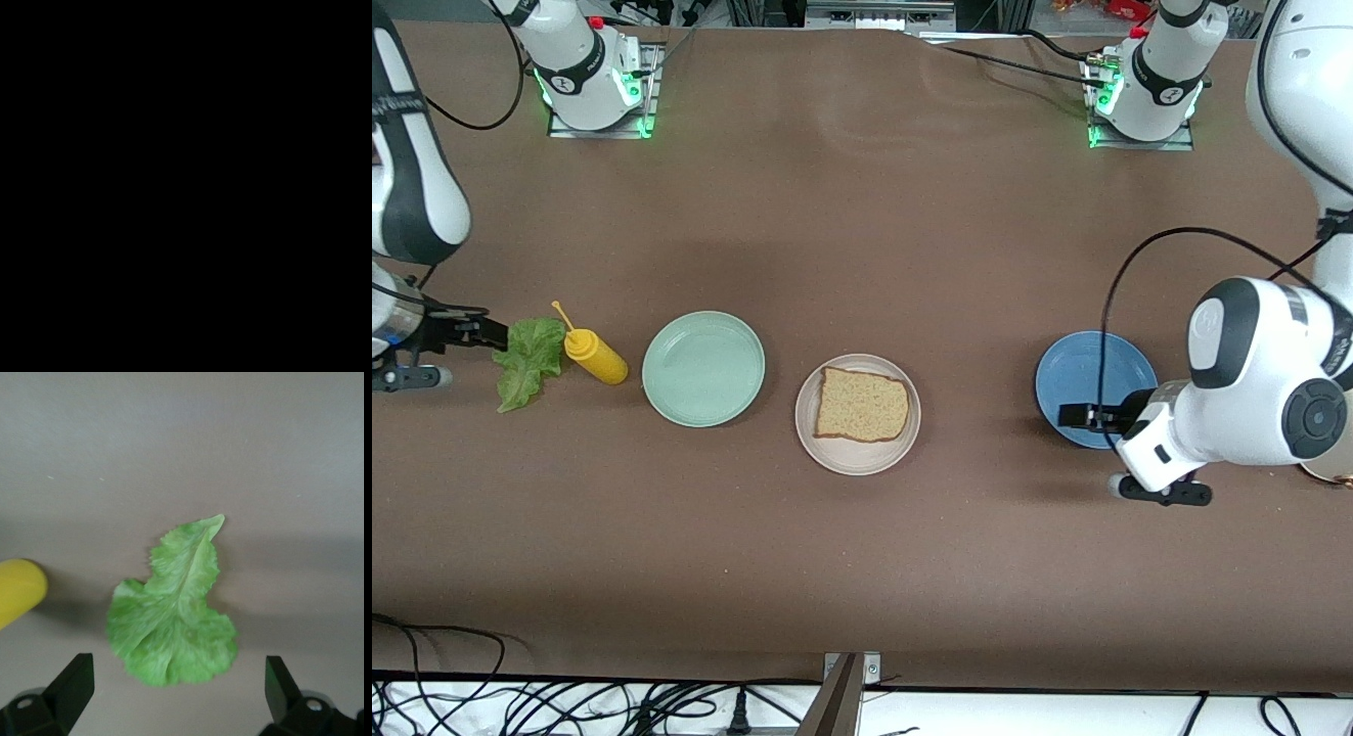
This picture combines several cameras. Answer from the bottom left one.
end effector to the lettuce near (172, 615) axial:
9.8 cm
the lettuce near (172, 615) L-R distance from jaws:
1.4 cm to the left
